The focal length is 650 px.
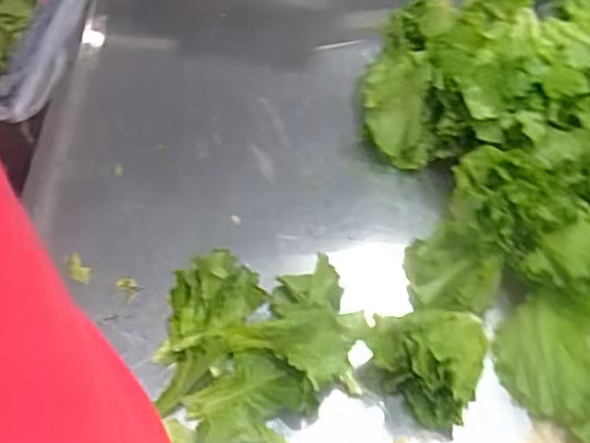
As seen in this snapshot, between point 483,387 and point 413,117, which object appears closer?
point 483,387

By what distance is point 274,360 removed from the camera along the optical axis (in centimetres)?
52.9

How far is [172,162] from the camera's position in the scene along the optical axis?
696 millimetres

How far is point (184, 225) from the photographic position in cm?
64.0

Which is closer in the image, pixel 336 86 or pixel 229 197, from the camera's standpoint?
pixel 229 197

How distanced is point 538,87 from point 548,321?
0.745ft

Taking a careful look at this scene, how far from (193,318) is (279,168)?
0.208 meters

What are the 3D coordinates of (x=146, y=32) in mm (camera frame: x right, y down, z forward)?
(-190, -243, 829)

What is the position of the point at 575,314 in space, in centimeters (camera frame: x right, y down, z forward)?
(23.8, 7.9, 56.5)

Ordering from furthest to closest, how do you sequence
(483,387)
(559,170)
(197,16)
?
(197,16)
(559,170)
(483,387)

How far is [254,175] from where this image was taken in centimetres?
69.3

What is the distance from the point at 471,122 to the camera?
25.63 inches

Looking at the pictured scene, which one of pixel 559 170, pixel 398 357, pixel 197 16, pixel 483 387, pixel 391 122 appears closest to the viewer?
pixel 398 357

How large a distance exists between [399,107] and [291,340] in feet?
1.021

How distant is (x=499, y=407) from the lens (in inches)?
22.03

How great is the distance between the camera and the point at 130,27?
0.837 metres

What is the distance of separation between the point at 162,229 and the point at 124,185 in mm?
72

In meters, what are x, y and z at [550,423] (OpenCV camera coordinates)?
(0.213, 0.169, 0.552)

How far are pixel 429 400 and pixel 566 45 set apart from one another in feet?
1.298

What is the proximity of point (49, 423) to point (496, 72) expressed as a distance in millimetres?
579

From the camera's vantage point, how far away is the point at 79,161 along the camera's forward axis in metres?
0.676

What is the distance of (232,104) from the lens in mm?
755
